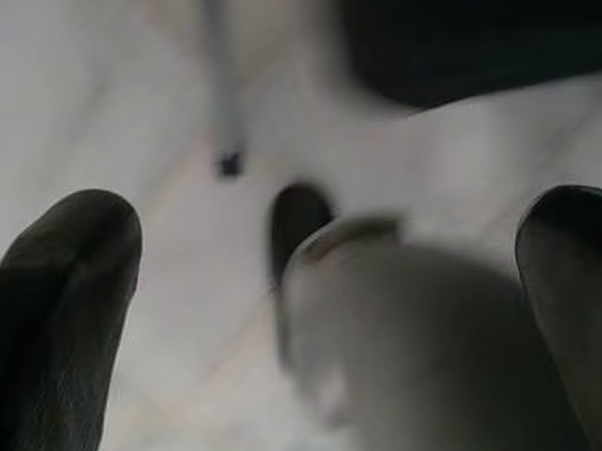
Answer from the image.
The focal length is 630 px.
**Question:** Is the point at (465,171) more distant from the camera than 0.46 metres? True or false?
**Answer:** True.

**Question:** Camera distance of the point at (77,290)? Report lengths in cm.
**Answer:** 7.3 centimetres.

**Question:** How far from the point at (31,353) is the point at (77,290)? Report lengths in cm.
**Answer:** 1.2 centimetres.

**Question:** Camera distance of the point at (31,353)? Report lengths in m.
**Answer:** 0.062 metres.

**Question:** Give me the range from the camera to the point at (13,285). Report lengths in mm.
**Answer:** 69 millimetres.

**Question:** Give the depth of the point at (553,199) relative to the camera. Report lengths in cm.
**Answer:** 9.8 centimetres.

